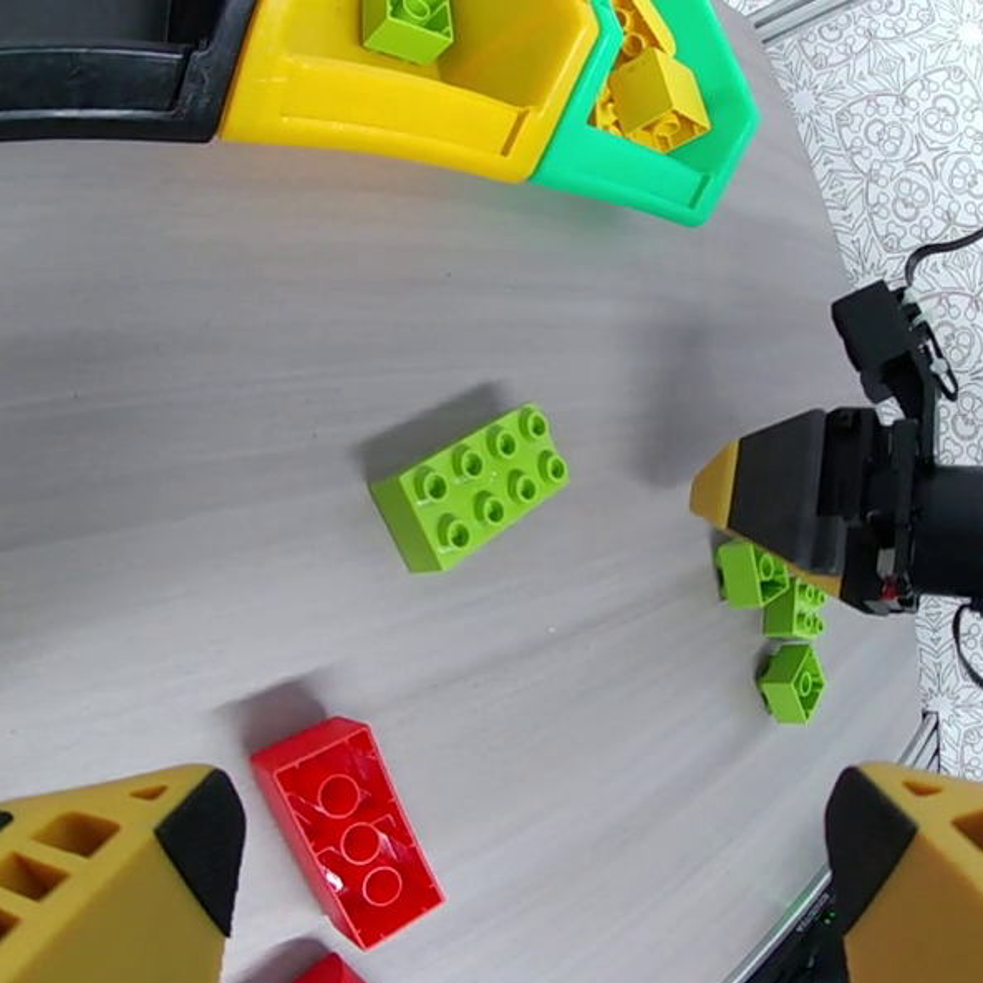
Q1. If the items were listed from top to bottom as they appear in the image, would the green eight-stud brick at pixel x=471, y=486 come before the red brick at pixel x=345, y=829?
A1. yes

Q2. If the picture were flipped upside down, would the red brick at pixel x=345, y=829 be below the green eight-stud brick at pixel x=471, y=486?
A2. no

